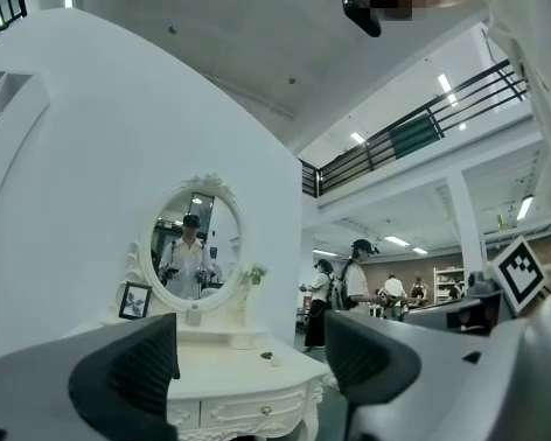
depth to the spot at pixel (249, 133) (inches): 49
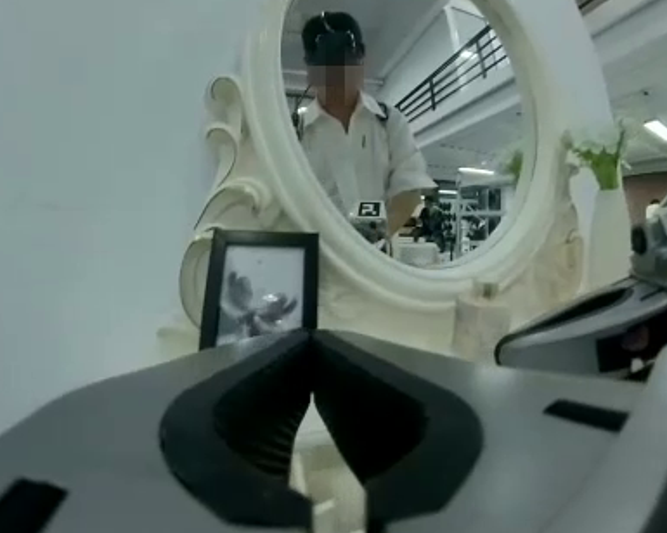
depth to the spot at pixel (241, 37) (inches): 9
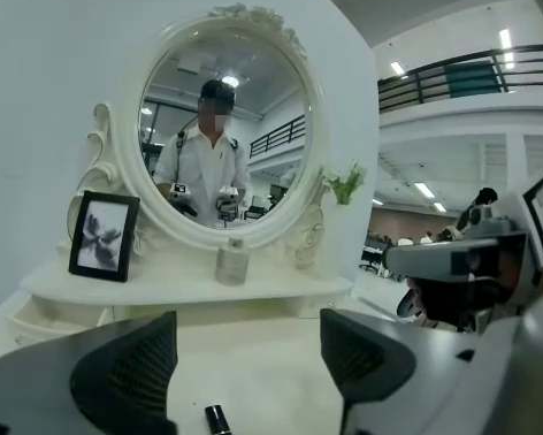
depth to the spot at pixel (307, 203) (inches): 19
